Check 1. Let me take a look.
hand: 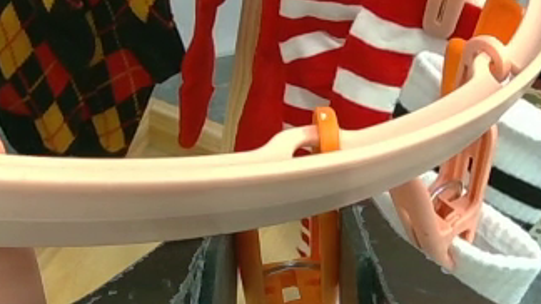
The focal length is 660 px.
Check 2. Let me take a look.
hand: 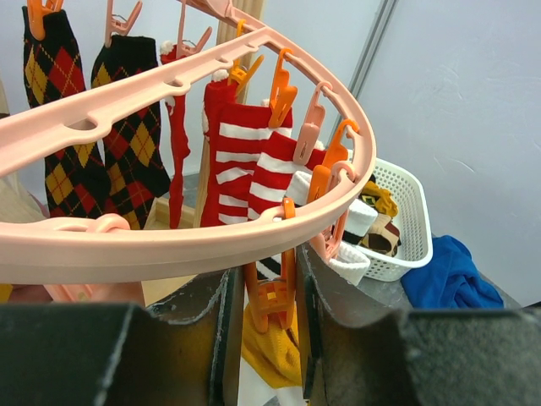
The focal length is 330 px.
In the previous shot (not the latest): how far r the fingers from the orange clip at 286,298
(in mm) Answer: 22
